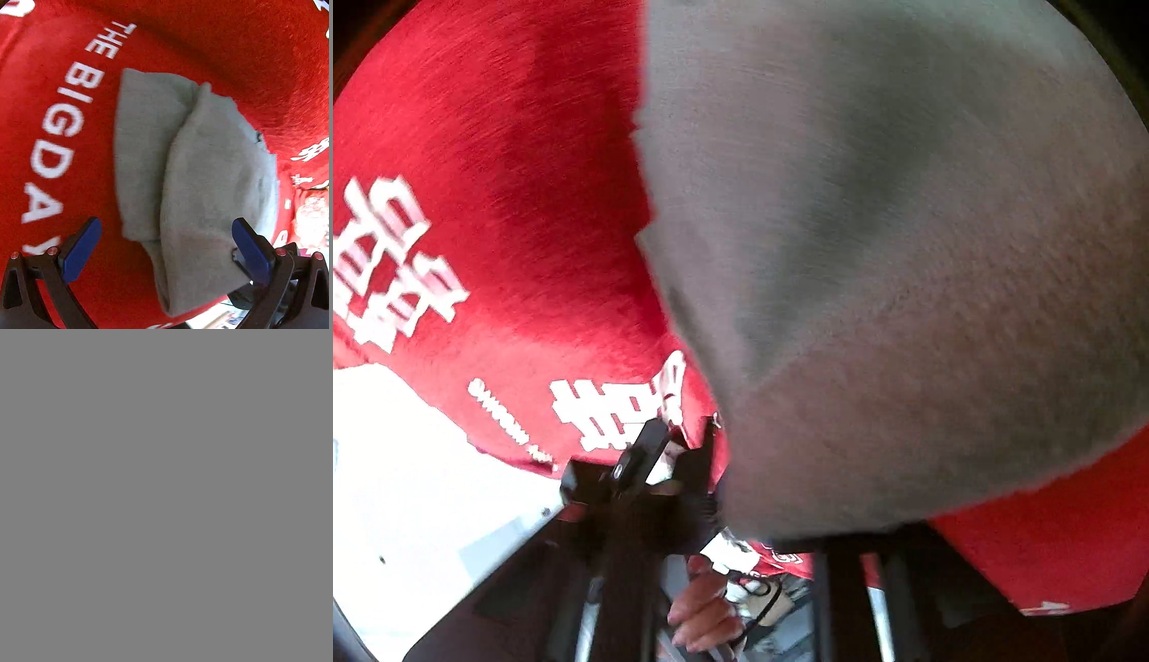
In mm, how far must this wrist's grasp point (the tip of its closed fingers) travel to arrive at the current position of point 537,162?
272

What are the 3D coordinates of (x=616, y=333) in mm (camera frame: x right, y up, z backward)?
(-167, 21, -424)

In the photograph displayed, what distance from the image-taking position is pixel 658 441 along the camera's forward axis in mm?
180

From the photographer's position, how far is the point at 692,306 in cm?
21.1

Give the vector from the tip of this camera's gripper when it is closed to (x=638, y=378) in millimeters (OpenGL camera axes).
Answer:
(-168, -14, -402)

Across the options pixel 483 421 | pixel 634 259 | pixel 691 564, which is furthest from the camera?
pixel 483 421

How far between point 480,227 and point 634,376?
0.36 meters

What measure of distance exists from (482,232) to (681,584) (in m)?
0.36

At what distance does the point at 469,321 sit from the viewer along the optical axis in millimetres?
314

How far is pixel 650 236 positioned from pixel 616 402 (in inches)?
16.18

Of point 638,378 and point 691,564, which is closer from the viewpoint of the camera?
point 691,564

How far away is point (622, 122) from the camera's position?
8.36 inches

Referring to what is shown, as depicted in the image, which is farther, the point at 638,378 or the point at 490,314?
the point at 638,378

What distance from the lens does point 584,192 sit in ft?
0.80

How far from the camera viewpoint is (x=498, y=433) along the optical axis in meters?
0.54

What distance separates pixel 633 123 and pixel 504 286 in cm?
22.9

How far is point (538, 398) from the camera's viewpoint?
0.49 meters

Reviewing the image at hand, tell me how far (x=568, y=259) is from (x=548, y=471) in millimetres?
703

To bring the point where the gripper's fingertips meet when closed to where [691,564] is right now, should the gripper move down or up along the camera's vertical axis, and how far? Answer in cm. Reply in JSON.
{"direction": "down", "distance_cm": 10.2}

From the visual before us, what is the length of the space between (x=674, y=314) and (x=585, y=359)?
0.880 ft

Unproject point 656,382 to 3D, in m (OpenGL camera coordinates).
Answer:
(-0.141, -0.060, -0.557)

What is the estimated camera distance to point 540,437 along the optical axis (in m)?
0.60

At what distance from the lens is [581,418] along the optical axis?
0.59m

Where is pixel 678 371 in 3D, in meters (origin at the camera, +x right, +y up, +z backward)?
(-0.094, -0.039, -0.535)

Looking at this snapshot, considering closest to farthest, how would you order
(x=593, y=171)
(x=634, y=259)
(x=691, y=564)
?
1. (x=691, y=564)
2. (x=593, y=171)
3. (x=634, y=259)
